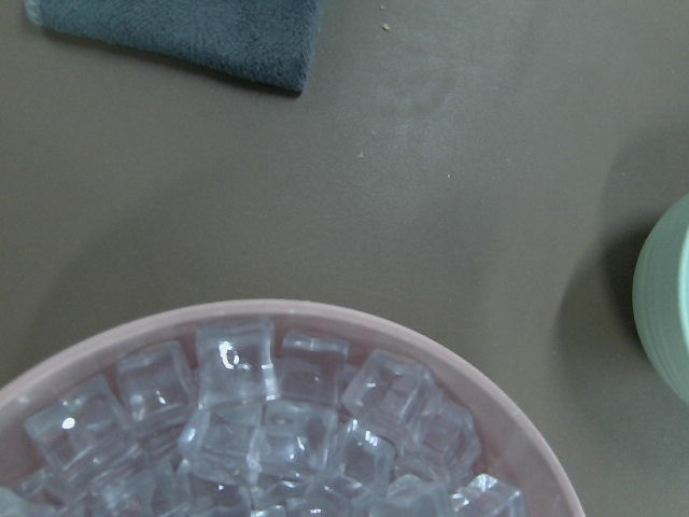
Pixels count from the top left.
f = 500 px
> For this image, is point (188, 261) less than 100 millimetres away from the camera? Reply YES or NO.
NO
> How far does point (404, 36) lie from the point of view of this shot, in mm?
256 millimetres
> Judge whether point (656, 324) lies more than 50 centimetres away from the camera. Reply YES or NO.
NO
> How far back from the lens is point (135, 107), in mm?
226 millimetres
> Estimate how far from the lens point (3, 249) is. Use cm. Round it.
21 centimetres
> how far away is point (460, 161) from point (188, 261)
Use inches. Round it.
6 inches
